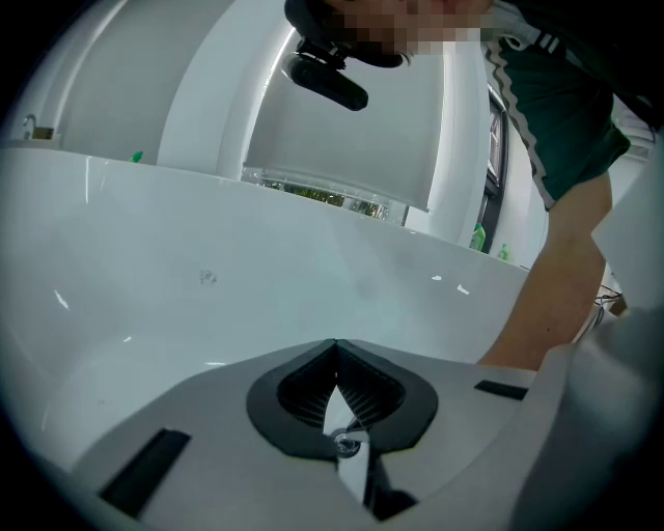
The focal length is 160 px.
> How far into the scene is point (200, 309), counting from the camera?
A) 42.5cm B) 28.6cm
B) 28.6cm
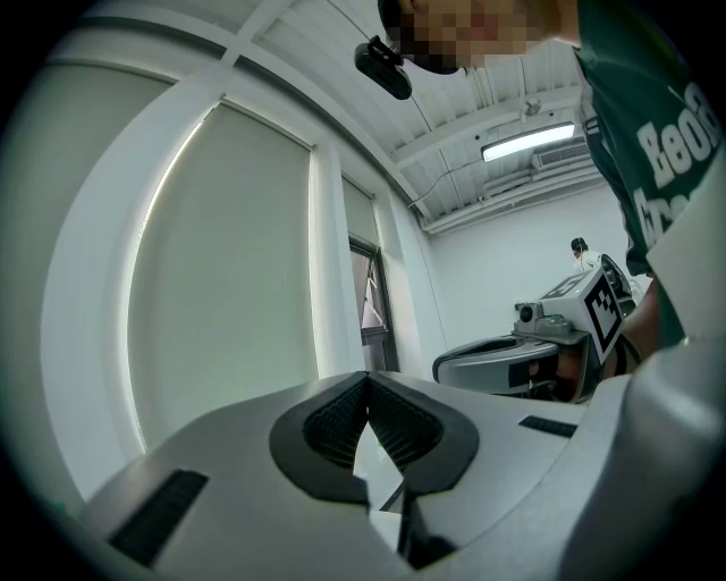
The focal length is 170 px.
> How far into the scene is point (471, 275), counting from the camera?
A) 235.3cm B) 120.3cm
A) 235.3cm
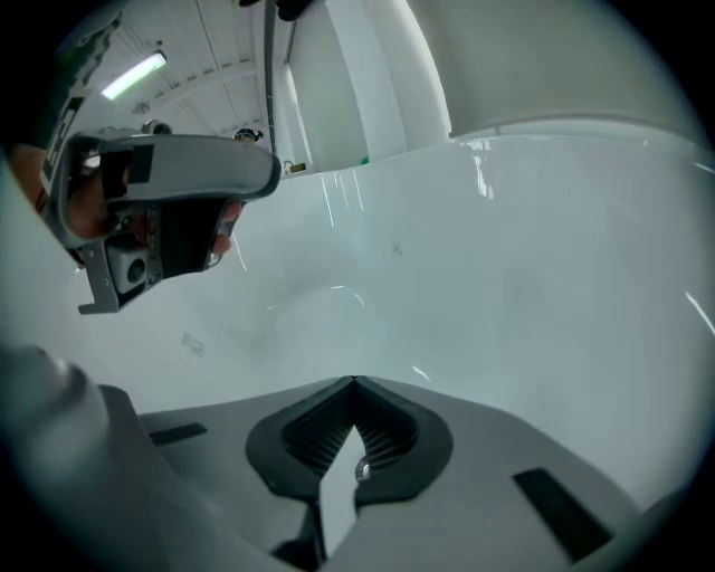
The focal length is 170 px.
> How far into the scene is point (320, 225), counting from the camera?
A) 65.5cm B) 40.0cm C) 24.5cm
A) 65.5cm
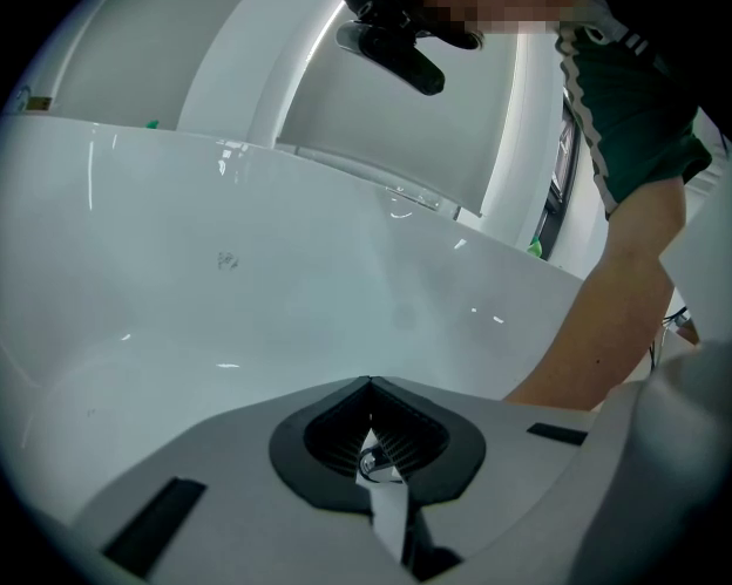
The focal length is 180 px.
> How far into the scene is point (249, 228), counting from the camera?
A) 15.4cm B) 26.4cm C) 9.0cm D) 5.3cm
B) 26.4cm
